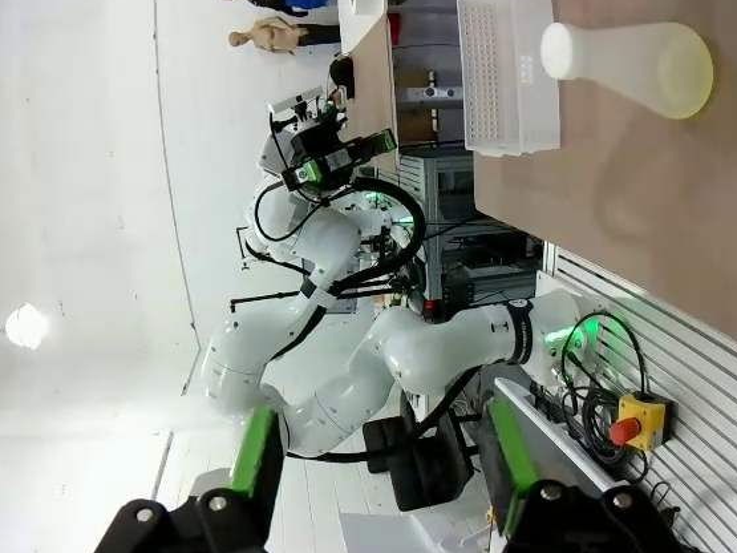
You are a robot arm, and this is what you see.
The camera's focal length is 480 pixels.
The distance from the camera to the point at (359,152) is 0.61 metres.
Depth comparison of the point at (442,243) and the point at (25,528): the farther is the point at (25,528).
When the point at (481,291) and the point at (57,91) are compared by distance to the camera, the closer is the point at (481,291).
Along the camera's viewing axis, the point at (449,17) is 3.15 metres out.
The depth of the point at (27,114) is 3.92 metres.
